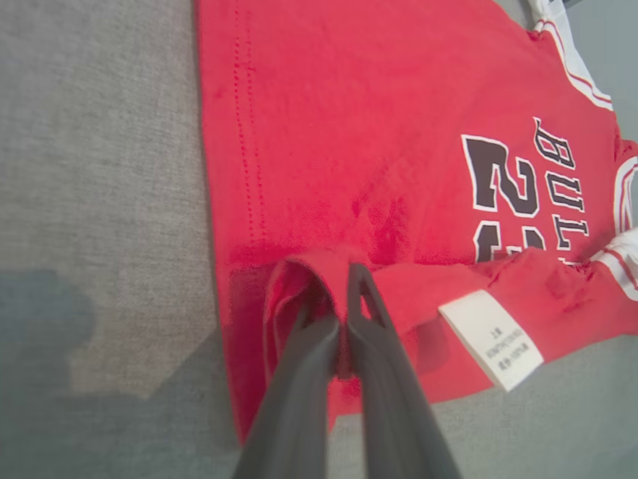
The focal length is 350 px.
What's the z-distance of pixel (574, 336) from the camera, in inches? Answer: 8.9 in
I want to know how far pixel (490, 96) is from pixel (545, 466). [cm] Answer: 24.7 cm
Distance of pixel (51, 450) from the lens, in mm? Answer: 90 mm
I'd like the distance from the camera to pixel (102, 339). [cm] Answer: 9.9 cm
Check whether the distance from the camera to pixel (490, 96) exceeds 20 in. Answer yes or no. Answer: no
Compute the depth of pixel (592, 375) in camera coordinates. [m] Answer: 0.267 m
